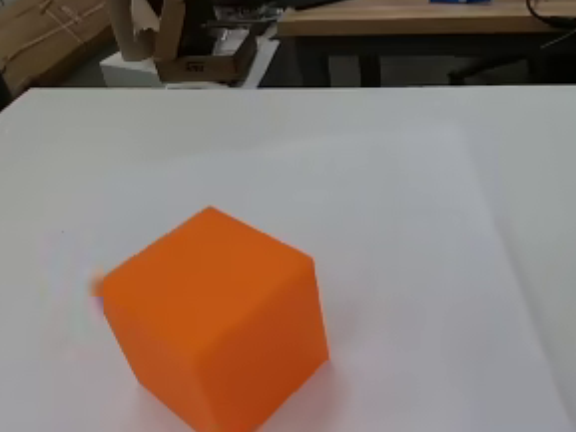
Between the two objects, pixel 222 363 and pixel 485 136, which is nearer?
pixel 222 363

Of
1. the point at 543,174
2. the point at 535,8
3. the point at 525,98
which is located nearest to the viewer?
the point at 543,174

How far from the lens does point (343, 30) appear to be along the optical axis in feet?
3.659

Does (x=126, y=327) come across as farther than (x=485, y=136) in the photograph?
No

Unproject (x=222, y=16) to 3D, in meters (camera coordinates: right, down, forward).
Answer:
(-0.181, -0.549, 1.676)

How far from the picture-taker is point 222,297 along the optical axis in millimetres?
176

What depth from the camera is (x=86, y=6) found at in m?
3.274

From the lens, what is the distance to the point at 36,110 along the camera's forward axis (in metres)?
0.672

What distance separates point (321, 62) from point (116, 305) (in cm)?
106.4

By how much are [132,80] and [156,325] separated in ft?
5.110

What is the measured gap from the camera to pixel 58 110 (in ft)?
2.179

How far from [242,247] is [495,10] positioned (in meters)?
0.977

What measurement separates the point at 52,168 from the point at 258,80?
3.191 ft

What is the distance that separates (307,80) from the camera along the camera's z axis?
3.975ft

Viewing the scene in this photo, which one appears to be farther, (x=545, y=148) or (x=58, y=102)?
(x=58, y=102)

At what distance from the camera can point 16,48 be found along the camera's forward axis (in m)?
2.982

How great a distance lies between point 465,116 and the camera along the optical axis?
0.541m

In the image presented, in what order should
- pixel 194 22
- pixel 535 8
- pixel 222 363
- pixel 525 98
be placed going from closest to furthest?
pixel 222 363 → pixel 525 98 → pixel 535 8 → pixel 194 22

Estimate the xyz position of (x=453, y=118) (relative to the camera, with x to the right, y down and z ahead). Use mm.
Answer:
(148, -88, 541)

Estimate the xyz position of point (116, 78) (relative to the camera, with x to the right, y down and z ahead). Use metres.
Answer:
(-0.465, -0.375, 1.662)

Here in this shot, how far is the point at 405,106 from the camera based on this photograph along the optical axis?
0.569 m

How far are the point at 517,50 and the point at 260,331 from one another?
1.002 m

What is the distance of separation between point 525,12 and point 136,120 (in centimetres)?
70.6
